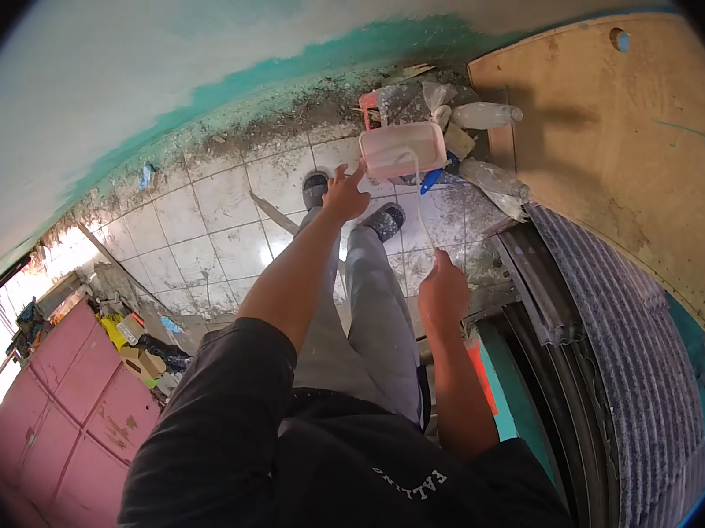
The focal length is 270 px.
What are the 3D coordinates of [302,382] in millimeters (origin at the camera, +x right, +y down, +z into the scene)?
(-94, 219, 464)

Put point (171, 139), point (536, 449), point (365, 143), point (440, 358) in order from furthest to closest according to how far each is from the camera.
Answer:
1. point (171, 139)
2. point (536, 449)
3. point (365, 143)
4. point (440, 358)

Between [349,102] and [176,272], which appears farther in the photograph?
[176,272]

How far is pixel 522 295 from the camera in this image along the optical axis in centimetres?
89.3

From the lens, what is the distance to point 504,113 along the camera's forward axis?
33.7 centimetres

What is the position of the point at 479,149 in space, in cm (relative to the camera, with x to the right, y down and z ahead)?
(32.1, -29.1, 58.8)

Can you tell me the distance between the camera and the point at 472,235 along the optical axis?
118.3 cm

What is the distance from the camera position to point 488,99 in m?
0.79

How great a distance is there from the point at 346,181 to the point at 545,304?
848 mm

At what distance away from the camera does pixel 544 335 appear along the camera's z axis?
75.2 cm

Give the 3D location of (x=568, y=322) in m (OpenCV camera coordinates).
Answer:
(0.802, 0.208, 0.750)

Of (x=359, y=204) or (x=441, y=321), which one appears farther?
(x=359, y=204)

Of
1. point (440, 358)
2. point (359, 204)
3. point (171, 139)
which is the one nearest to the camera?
point (440, 358)

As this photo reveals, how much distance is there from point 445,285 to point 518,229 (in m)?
1.02

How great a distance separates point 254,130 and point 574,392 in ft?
5.37

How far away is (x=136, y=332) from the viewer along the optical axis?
141.6 centimetres

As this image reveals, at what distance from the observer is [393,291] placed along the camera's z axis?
0.86m

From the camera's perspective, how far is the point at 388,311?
28.88 inches

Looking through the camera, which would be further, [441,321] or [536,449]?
[536,449]

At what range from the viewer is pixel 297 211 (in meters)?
1.15

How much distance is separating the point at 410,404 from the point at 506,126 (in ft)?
2.88

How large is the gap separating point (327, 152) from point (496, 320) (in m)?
1.21

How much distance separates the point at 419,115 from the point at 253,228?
90.0 centimetres
